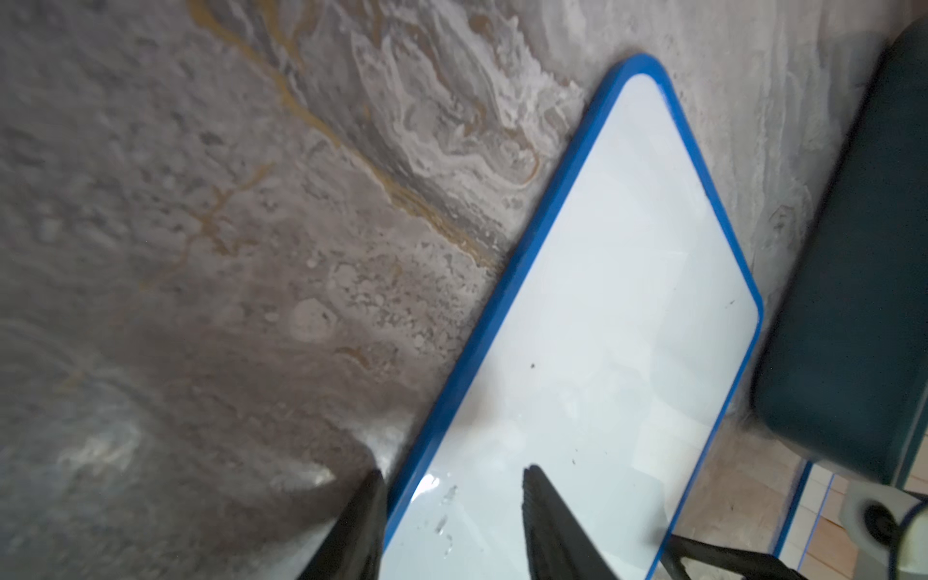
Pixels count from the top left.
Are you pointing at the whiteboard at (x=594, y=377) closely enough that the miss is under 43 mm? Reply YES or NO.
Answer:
NO
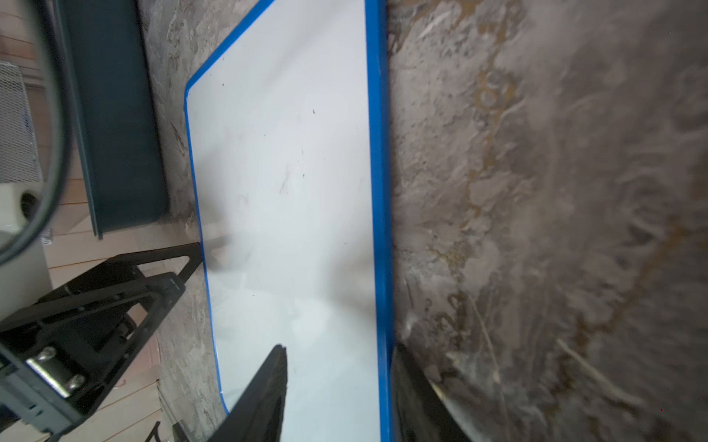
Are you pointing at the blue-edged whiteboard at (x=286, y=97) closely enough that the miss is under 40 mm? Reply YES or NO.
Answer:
NO
